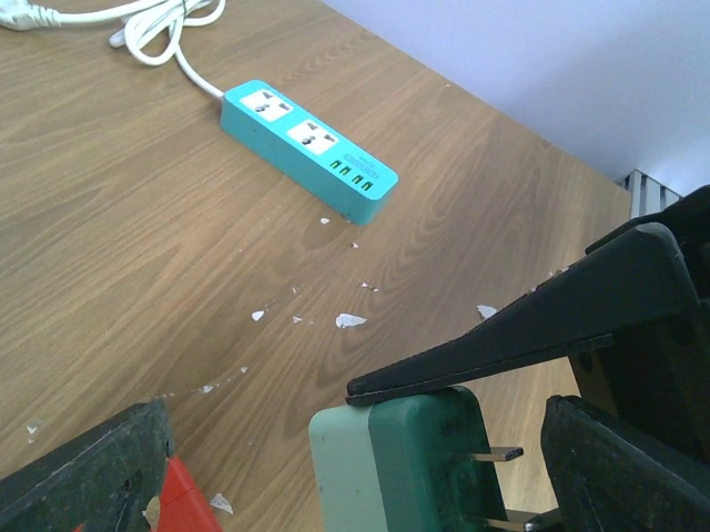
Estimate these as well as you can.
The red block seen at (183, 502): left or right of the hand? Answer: Left.
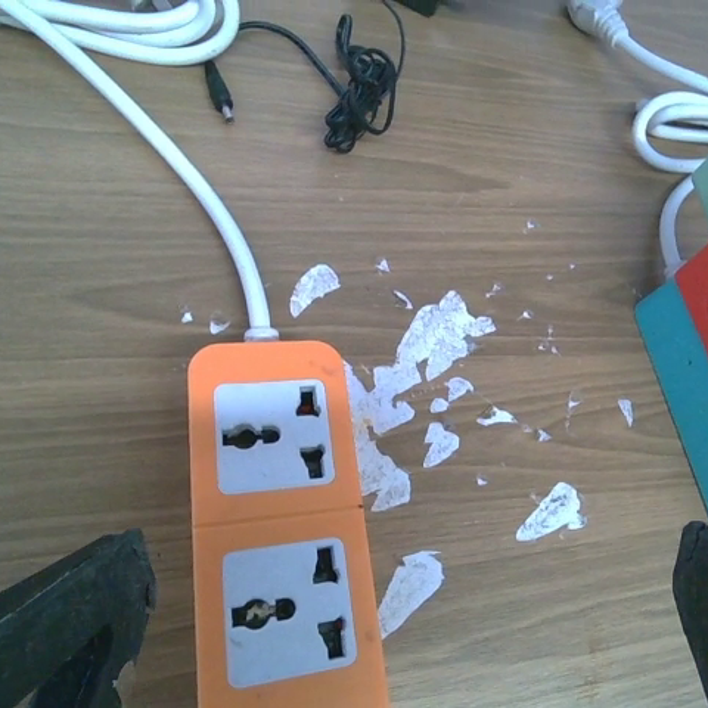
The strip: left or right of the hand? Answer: Left.
